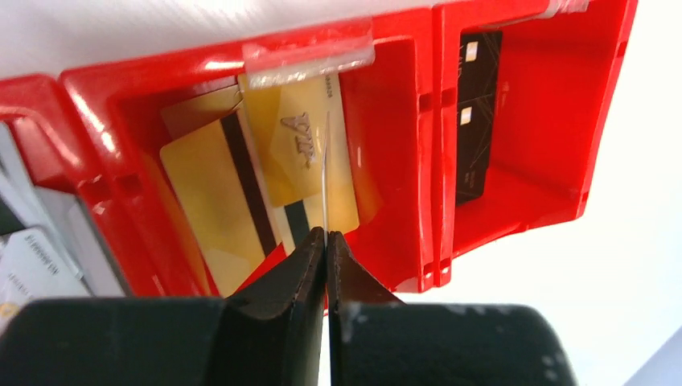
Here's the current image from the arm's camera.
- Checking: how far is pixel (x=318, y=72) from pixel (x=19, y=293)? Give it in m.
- Estimated: 0.185 meters.
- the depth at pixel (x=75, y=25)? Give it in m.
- Close to 0.149 meters.
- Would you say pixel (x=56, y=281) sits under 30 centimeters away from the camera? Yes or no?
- Yes.
